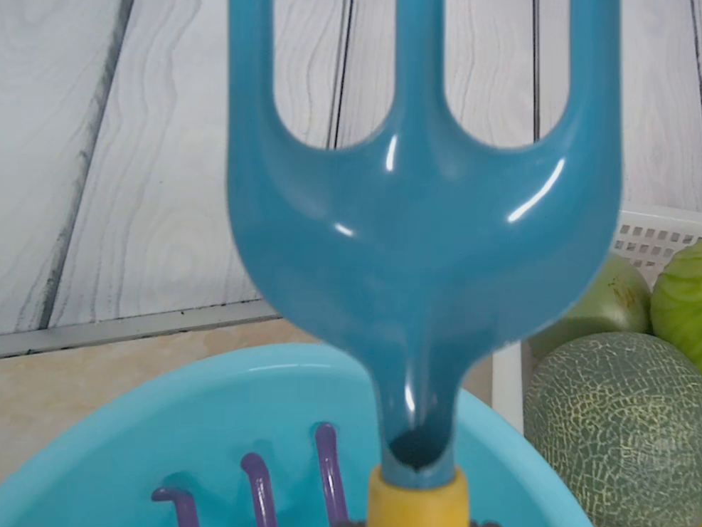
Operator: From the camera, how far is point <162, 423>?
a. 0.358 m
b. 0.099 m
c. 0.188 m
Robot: c
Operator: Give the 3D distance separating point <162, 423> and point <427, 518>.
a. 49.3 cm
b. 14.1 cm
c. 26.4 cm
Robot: b
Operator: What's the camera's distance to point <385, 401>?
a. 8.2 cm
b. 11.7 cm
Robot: a
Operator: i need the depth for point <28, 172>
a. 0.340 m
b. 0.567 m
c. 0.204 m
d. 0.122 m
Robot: a
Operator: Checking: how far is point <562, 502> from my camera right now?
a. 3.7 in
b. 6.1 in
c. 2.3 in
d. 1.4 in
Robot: b
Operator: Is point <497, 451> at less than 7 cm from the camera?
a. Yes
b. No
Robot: b
